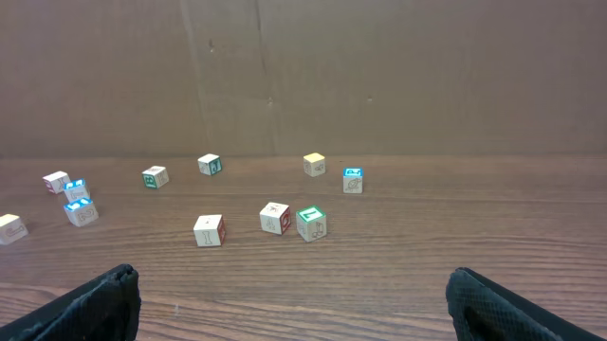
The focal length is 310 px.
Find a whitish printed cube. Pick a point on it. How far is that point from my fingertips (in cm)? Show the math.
Where the fingertips would meet: pixel (300, 282), depth ≈ 9.5 cm
Whitish printed cube: pixel (210, 227), depth ≈ 38.8 cm
Forward = object depth − fingertip depth = 38.8 − 9.5 = 29.3 cm
Right of the fingertips ≈ -11.4 cm
Down from the fingertips ≈ 3.9 cm
Straight-line distance = √(forward² + right² + down²) = √(29.3² + (-11.4)² + 3.9²) = 31.7 cm
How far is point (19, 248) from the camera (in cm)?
42.9
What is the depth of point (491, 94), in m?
0.54
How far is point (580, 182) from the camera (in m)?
0.47
